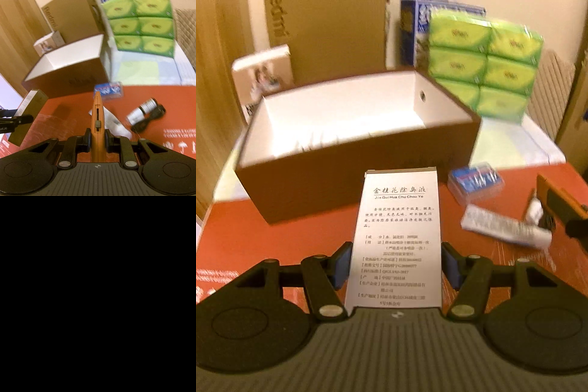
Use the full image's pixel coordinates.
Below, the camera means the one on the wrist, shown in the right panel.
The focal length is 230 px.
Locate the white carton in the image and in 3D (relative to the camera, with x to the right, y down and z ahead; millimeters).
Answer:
[399,223], at (5, 18, 143)

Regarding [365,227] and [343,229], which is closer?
[365,227]

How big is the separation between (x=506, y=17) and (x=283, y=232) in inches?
34.44

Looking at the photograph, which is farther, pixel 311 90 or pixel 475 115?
pixel 311 90

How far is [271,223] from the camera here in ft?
1.011

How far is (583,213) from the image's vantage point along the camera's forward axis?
166 mm

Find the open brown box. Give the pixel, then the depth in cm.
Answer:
(355, 181), 30.0 cm

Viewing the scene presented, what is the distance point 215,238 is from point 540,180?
0.481m

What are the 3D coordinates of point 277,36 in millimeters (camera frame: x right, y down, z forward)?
(-302, -412, 420)

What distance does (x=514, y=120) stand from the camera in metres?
0.500

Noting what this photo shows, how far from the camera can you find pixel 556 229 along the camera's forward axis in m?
0.299

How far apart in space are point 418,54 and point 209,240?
24.39 inches

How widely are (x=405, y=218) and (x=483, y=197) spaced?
9.32 inches

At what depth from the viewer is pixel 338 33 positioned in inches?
17.29

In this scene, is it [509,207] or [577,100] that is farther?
[577,100]

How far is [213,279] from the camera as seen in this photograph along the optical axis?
0.792 feet

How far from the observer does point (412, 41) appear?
1.556ft

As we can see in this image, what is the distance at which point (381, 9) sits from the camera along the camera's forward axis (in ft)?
1.297

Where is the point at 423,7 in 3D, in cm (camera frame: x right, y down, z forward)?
(7.2, -45.5, 39.6)
